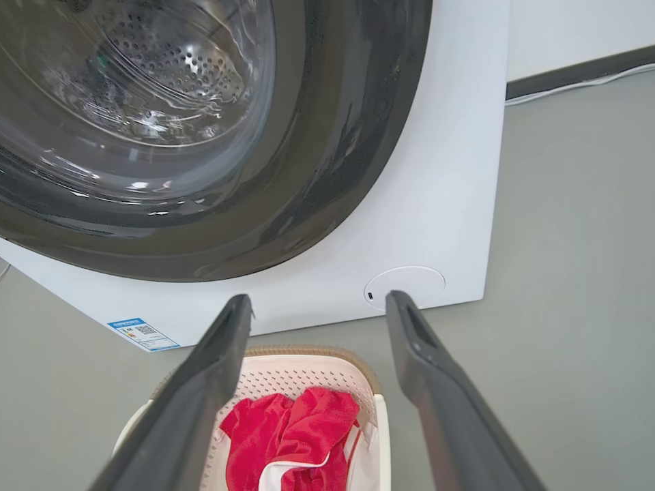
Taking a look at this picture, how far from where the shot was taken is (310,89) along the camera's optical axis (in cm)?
24.2

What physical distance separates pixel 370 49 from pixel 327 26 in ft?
0.10

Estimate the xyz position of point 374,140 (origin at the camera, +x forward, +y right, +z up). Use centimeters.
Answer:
(25.8, 3.6, 8.0)

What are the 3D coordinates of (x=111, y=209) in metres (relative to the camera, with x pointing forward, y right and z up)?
(0.340, -0.226, 0.038)

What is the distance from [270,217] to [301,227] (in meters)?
0.03

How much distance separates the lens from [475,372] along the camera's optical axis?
16.79 inches

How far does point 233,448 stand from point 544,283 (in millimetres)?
476

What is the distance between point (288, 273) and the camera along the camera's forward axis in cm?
42.8

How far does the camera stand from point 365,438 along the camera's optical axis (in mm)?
380

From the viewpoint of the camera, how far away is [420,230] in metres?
0.39

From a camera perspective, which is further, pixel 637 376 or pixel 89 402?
pixel 89 402

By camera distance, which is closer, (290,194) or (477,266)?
(290,194)

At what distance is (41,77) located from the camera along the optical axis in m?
0.28

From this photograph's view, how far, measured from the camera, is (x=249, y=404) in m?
0.45

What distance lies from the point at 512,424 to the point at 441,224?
240mm

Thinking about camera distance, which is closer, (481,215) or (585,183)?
(481,215)

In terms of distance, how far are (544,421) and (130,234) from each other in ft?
1.63

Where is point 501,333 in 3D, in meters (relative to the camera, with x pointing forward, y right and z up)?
(0.450, 0.229, -0.116)

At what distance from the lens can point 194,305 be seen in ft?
1.57

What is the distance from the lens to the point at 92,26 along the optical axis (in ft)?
0.85

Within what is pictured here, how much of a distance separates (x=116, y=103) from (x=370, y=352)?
16.58 inches
